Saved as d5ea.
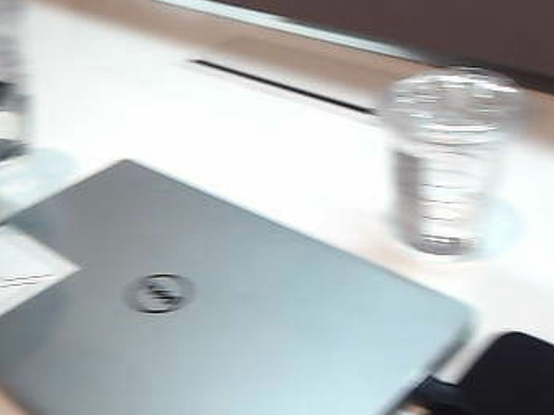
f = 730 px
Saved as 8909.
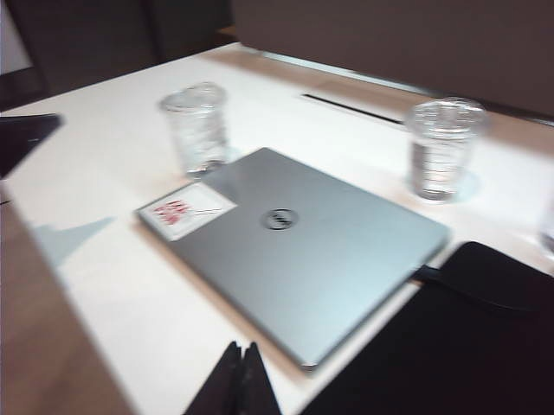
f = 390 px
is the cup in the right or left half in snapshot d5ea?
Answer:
right
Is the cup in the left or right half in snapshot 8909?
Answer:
right
